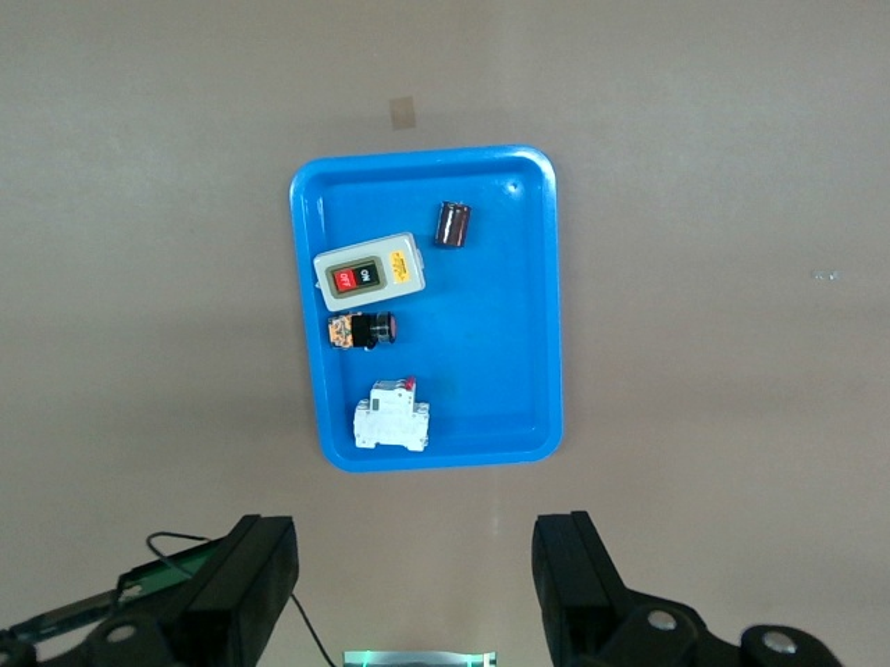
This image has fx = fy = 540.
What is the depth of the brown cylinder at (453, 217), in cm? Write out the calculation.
Actual span ≈ 4.2 cm
Opposite edges: (448, 245), (457, 203)
Apparent span = sqrt((457 - 448)^2 + (245 - 203)^2) = 43 px
Depth = focal length * actual span / apparent span = 540 * 4.2 / 43 = 52.7 cm
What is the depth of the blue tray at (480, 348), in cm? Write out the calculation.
Actual span ≈ 32.7 cm
Opposite edges: (420, 152), (441, 466)
Apparent span = sqrt((441 - 420)^2 + (466 - 152)^2) = 315 px
Depth = focal length * actual span / apparent span = 540 * 32.7 / 315 = 56.1 cm
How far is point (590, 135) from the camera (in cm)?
54.1
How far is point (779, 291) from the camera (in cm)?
57.4
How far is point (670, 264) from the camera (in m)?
0.57
